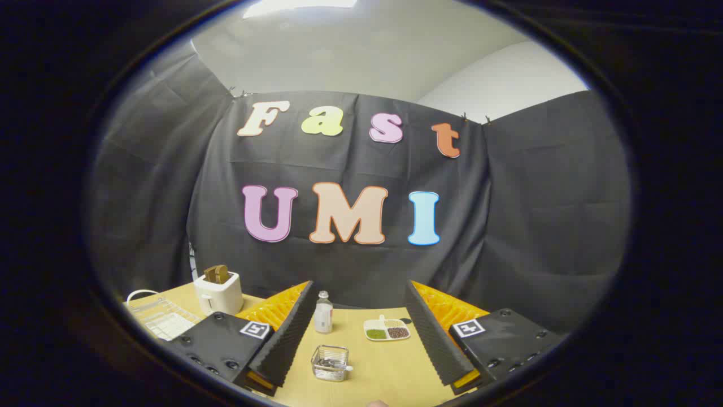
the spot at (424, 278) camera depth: 33.1 in
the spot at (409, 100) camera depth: 88.5 in
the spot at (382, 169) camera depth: 37.5 in
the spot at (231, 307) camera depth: 16.9 in
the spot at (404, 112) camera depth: 41.6 in
